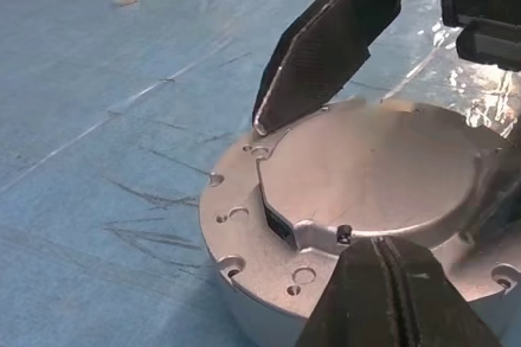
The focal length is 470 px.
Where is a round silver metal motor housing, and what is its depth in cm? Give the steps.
Location: (360, 171)
Edges: (216, 264), (476, 180)
Apparent size = √((476 − 216)² + (264 − 180)²) = 273 px
Actual size ≈ 6.8 cm
Distance from the camera = focal length × actual size / apparent size = 470 × 6.8 / 273 = 11.7 cm
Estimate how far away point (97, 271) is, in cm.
15.7
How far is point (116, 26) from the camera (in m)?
0.305
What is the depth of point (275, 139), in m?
0.145
